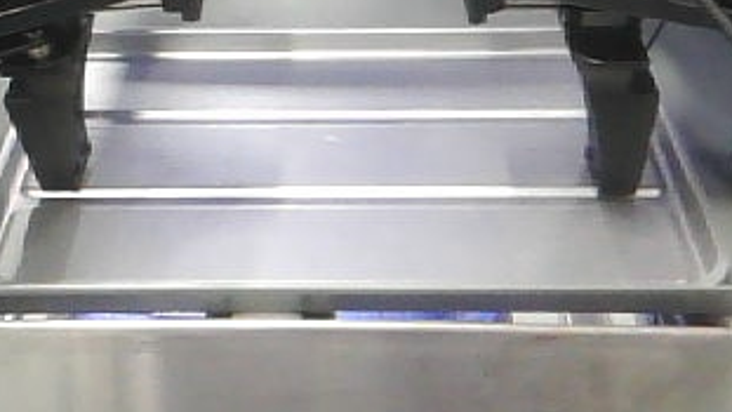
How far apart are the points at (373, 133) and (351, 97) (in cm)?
2.7
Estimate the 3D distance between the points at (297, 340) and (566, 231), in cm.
10.4
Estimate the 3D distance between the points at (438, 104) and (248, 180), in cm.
8.1
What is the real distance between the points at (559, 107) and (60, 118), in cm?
18.3
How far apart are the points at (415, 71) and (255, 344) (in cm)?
17.0
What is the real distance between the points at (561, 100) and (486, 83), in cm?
3.0
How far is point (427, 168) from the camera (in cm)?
40.2
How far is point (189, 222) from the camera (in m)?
0.382
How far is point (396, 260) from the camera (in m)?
0.366
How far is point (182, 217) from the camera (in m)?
0.383
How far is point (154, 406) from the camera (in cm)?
33.5
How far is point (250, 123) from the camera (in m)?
0.428
